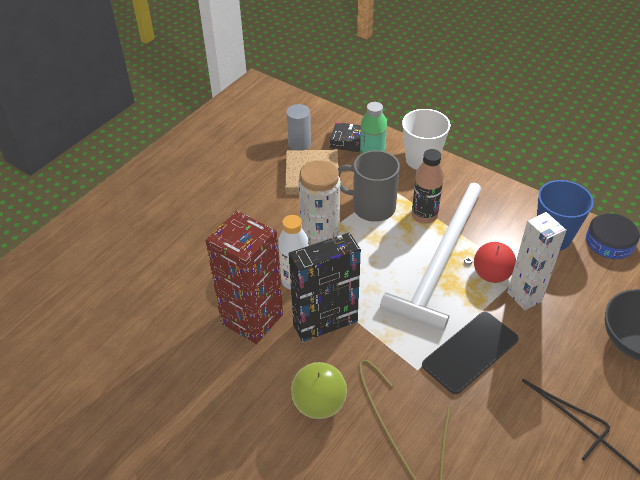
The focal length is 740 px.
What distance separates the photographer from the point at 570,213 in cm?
131.3

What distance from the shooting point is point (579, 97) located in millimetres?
3047

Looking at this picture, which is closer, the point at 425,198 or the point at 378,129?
the point at 425,198

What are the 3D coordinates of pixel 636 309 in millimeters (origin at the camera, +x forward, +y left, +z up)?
(1193, -510, -112)

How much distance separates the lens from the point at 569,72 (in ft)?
10.39

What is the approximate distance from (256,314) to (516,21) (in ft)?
9.07

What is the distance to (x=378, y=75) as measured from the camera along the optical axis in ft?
10.39

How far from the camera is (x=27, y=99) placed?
2.60m

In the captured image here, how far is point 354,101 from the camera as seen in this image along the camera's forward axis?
9.998 ft

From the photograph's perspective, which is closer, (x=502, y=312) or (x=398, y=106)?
(x=502, y=312)

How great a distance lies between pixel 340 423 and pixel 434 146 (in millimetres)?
574

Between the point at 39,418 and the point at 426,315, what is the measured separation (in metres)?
0.61

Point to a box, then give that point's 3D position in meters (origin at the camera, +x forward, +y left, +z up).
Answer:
(346, 137), at (1.483, -0.053, 0.205)

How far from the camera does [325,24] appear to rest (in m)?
3.44

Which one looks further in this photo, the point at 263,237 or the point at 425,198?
the point at 425,198

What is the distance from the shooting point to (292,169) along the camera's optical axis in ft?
4.69

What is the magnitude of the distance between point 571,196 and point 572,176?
4.990ft

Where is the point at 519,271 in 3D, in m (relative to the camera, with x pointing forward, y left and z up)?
(1.187, -0.320, -0.051)
